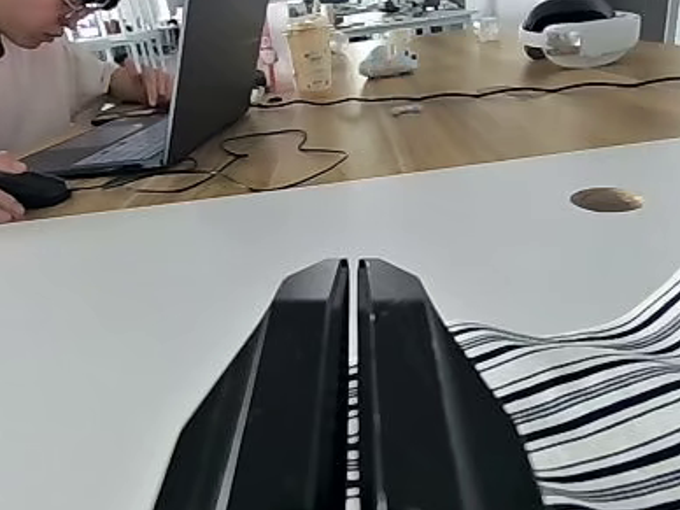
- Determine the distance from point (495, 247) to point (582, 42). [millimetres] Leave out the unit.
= 687
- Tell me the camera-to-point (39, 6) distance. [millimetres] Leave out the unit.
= 794
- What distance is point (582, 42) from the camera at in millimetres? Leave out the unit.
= 859
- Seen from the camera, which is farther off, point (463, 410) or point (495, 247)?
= point (495, 247)
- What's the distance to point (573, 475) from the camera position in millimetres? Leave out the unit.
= 178
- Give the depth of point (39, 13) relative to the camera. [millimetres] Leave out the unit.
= 800
